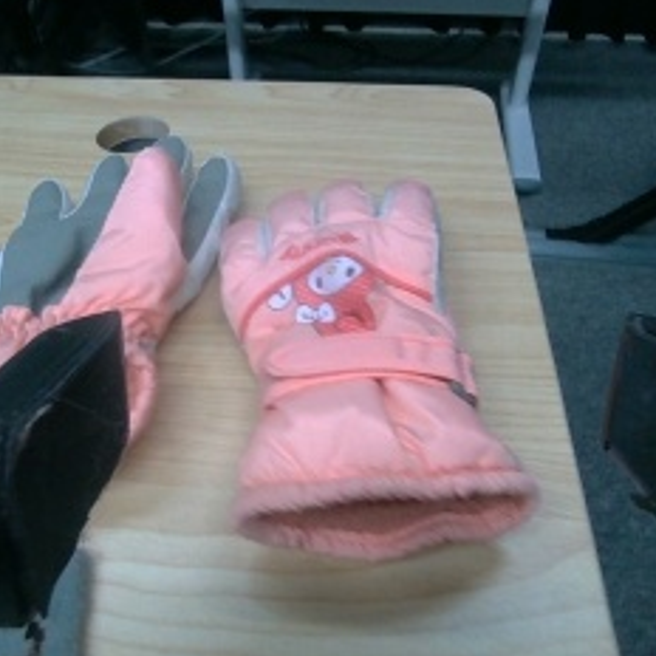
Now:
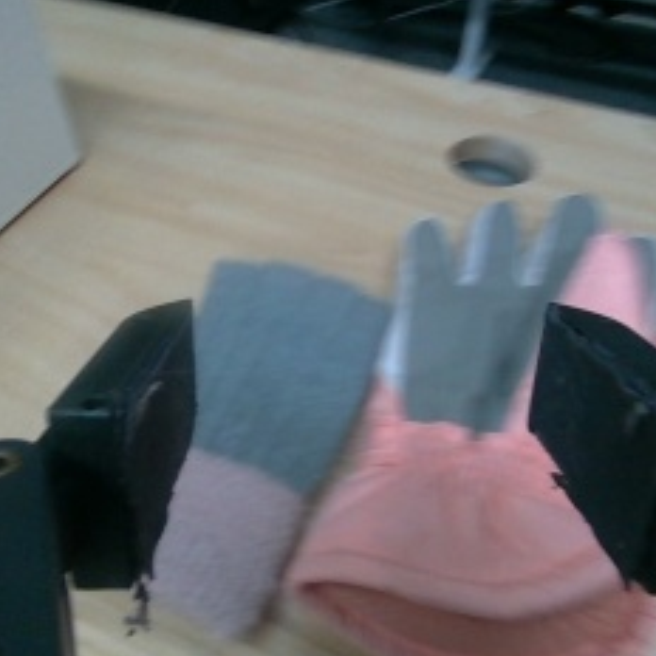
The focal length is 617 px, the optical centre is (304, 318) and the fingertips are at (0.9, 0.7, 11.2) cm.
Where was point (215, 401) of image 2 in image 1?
out of view
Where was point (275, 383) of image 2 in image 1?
out of view
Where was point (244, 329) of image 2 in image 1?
out of view
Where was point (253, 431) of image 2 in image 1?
out of view
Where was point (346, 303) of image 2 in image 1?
out of view
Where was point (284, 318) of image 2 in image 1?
out of view
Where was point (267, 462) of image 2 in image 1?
out of view
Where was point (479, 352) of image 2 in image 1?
[55, 258]
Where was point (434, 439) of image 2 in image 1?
[2, 321]
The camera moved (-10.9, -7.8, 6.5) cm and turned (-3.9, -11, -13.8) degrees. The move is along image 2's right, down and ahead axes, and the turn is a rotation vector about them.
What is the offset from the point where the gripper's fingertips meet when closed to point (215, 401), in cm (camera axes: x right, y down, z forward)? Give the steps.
Match in image 1: out of view, so can't triangulate
Depth by eye: about 23.8 cm
Right of the camera = (x - centre x) * depth / focal length = (215 - 304) * 23.8 / 617 = -3.4 cm
Down from the camera = (y - centre y) * depth / focal length = (401 - 318) * 23.8 / 617 = 3.2 cm
Offset = (right, down, depth) - fingertips = (-3.4, 3.2, 23.8) - (0.9, 0.7, 11.2) = (-4.3, 2.5, 12.6) cm
Is that point where the fingertips would close? no
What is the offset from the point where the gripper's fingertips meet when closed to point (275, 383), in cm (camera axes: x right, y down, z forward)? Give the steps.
Match in image 1: out of view, so can't triangulate
Depth by eye: about 24.4 cm
Right of the camera = (x - centre x) * depth / focal length = (275 - 304) * 24.4 / 617 = -1.1 cm
Down from the camera = (y - centre y) * depth / focal length = (383 - 318) * 24.4 / 617 = 2.6 cm
Offset = (right, down, depth) - fingertips = (-1.1, 2.6, 24.4) - (0.9, 0.7, 11.2) = (-2.0, 1.9, 13.2) cm
Is that point where the fingertips would close? no
